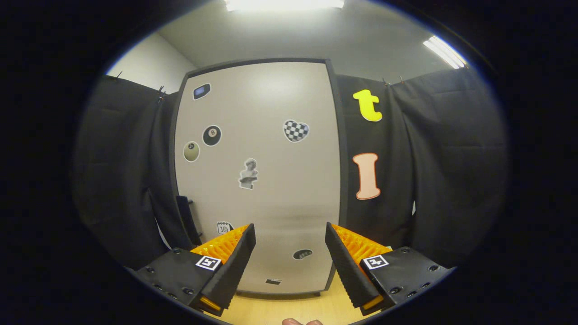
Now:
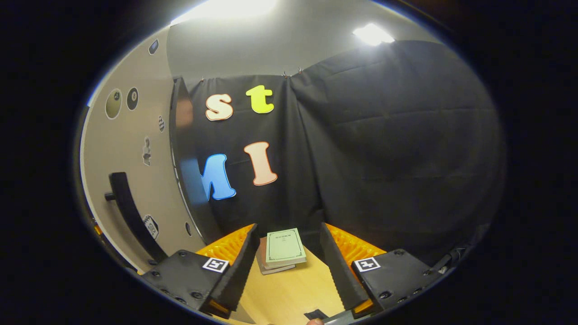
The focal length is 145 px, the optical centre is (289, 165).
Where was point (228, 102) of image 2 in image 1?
hidden
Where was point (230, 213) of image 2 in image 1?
hidden
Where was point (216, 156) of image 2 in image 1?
hidden
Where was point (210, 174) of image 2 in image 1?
hidden
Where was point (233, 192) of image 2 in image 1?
hidden
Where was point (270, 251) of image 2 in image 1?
hidden
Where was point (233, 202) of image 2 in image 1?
hidden
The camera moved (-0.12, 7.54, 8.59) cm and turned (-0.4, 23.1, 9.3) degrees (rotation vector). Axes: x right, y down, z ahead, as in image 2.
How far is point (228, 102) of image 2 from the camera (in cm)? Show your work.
In image 1: hidden, so can't triangulate
Estimated depth: about 85.6 cm
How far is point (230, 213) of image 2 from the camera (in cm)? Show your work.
In image 1: hidden, so can't triangulate
Estimated depth: about 81.6 cm
